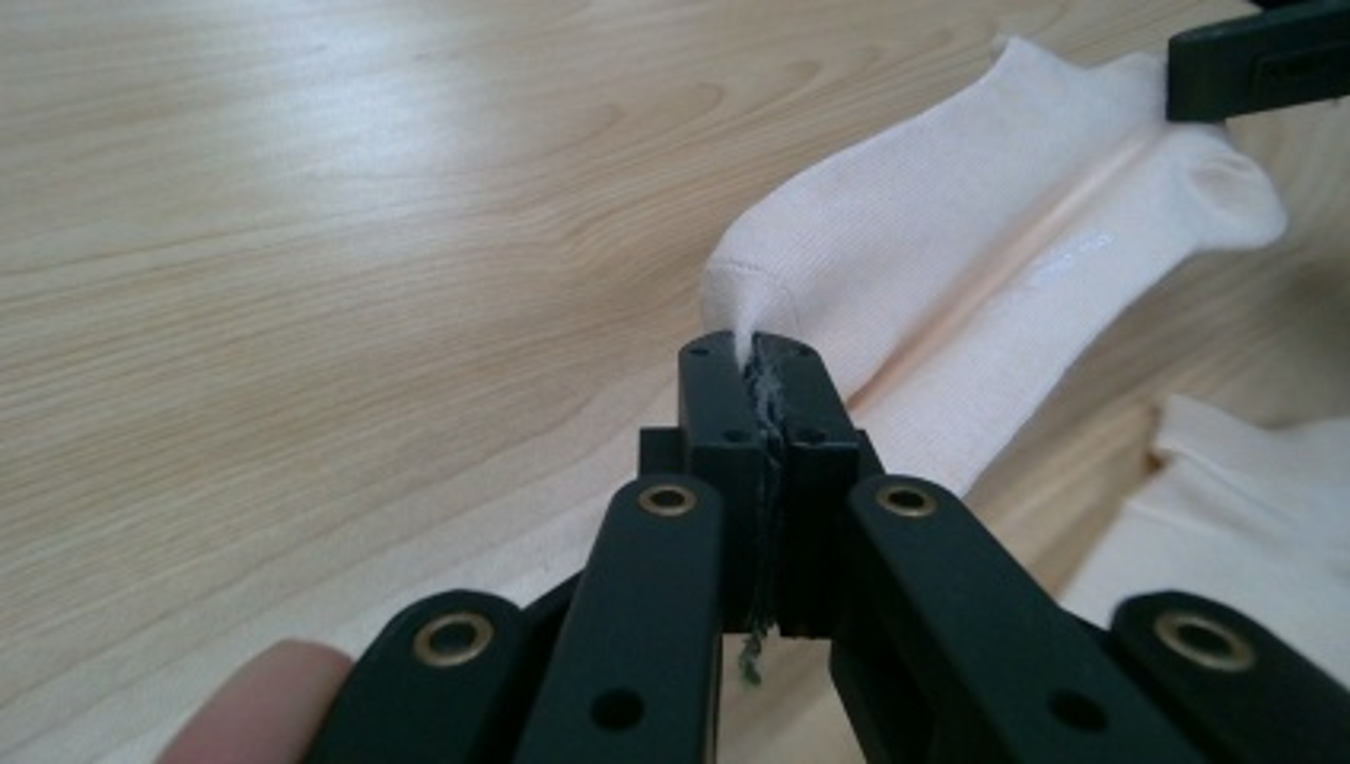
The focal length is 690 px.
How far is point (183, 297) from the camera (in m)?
0.155
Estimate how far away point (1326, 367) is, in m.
0.224
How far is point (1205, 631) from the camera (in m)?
0.058
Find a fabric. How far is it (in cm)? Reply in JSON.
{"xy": [959, 246], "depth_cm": 13.9}
